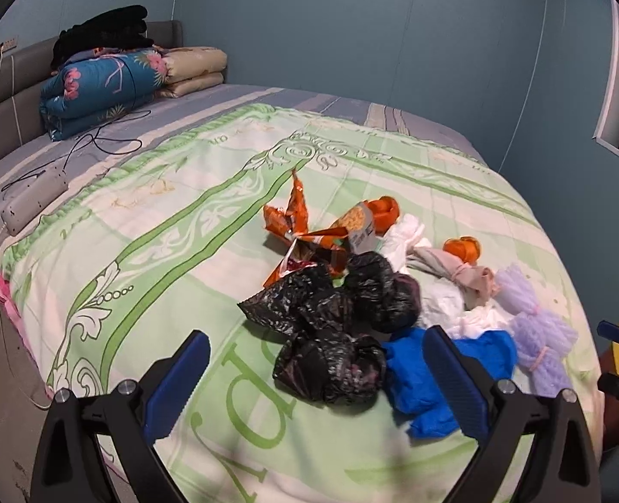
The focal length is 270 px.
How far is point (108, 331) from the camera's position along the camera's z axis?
18.1 centimetres

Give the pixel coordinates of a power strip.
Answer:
[34, 203]

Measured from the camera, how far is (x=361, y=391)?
15.5cm

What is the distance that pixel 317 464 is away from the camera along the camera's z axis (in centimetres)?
13.7

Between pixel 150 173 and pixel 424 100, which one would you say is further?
pixel 424 100

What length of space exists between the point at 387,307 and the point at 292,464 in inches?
5.39

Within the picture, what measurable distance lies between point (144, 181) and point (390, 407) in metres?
0.485

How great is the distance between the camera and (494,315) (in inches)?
8.60

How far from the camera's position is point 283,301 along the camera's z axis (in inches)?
8.25

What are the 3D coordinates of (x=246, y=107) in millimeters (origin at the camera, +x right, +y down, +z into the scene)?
(-211, -480, 772)

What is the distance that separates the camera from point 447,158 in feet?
2.055

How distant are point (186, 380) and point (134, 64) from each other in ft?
4.538

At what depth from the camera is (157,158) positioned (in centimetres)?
46.4

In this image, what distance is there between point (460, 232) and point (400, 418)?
1.069 ft

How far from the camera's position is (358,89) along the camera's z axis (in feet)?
4.749

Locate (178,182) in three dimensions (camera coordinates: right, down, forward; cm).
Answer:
(-22.2, -11.8, 39.8)

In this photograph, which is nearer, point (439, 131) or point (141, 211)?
point (141, 211)

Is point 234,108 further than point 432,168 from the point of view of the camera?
Yes
